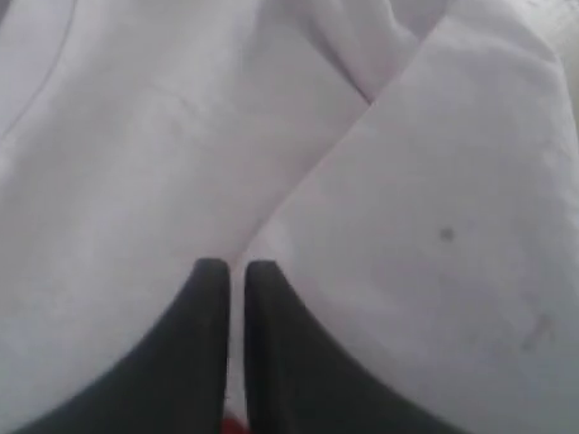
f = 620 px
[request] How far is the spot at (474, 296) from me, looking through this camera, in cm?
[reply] approximately 16.3 cm
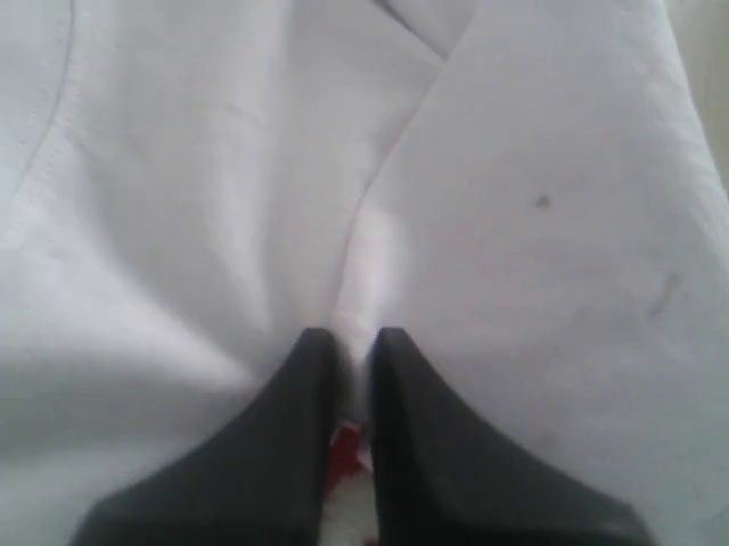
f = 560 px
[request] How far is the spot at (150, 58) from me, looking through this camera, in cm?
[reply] approximately 13.7 cm
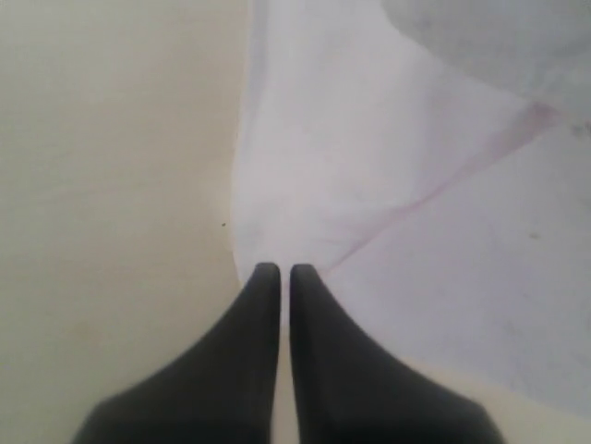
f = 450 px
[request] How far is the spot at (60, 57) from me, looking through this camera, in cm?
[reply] approximately 21.7 cm
